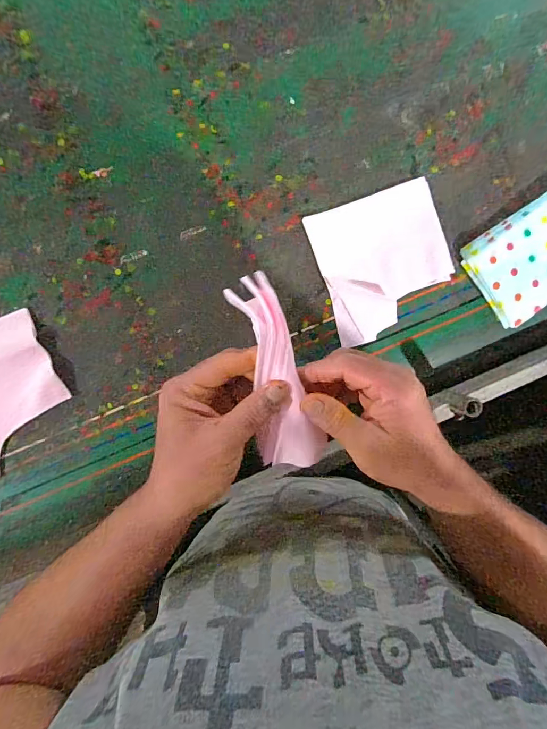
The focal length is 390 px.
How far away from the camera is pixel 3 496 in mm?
472

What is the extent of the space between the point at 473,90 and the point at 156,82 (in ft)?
1.301

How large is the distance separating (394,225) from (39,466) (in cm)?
52.8

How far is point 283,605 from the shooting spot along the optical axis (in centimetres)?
27.4

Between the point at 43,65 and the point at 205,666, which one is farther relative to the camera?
the point at 43,65

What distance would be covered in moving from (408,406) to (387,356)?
218 mm

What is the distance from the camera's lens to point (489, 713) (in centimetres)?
20.0

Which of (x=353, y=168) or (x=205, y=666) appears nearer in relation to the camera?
(x=205, y=666)

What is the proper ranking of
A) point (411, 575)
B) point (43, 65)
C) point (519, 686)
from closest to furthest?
point (519, 686), point (411, 575), point (43, 65)

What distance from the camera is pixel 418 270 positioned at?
19.57 inches

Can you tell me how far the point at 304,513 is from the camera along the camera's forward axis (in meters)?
0.376

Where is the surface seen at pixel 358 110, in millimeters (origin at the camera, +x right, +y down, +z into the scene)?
(105, -314, 489)

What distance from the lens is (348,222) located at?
0.494 meters

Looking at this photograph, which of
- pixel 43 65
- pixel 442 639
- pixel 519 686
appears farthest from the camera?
pixel 43 65

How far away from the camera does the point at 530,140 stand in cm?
50.7

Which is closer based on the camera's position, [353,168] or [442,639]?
[442,639]

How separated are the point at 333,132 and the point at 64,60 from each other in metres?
0.326

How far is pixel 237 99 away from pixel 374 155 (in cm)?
17.9

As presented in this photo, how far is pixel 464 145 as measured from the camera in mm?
503

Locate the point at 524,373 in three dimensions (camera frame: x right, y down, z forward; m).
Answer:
(0.340, 0.012, 0.531)

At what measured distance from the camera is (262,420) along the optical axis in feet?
0.956

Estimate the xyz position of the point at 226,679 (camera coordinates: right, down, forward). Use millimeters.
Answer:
(-27, 184, 228)

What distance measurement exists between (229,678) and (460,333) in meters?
0.453
